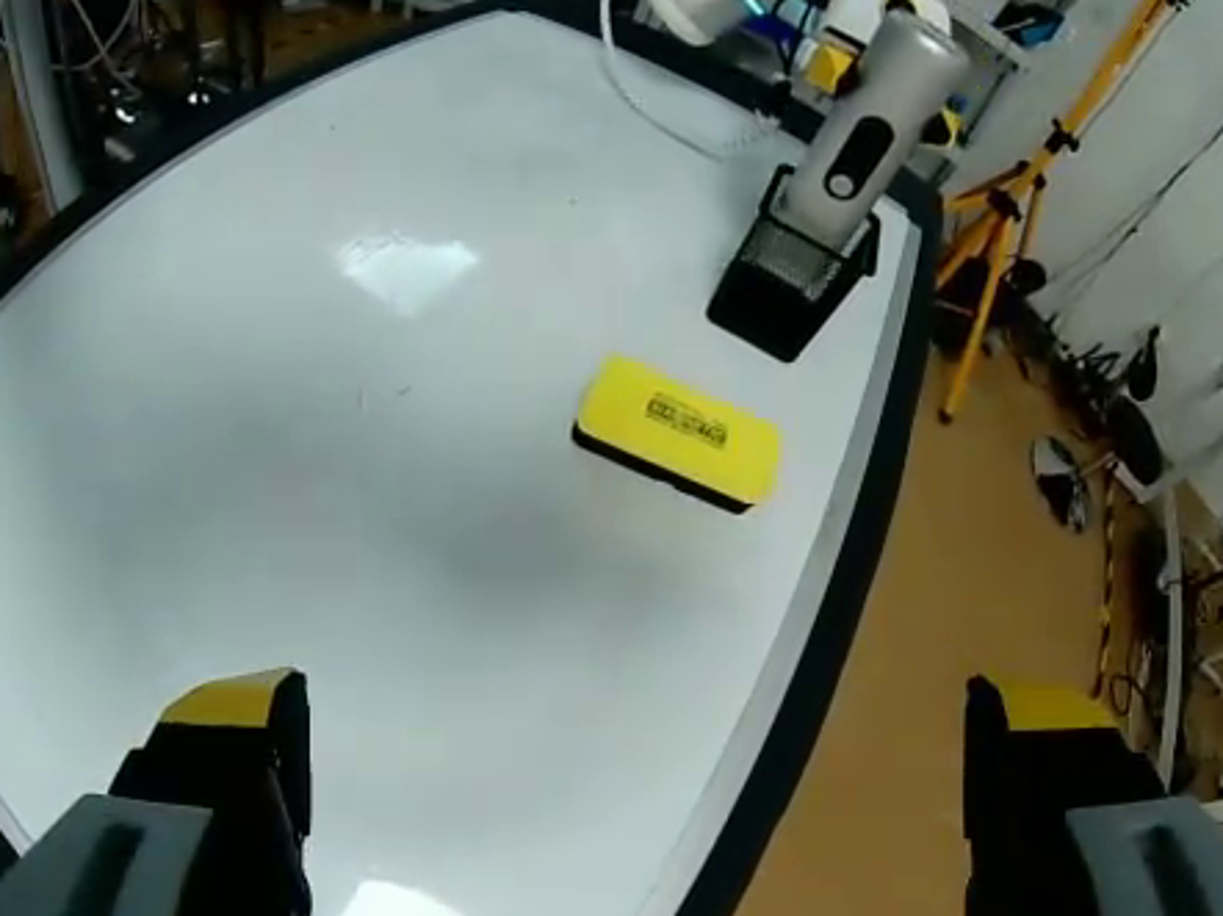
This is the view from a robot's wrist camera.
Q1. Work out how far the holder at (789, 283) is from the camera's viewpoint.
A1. 35 centimeters

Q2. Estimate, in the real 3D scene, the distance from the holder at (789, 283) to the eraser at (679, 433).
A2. 13 centimeters

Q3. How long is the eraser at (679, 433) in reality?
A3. 11 centimeters

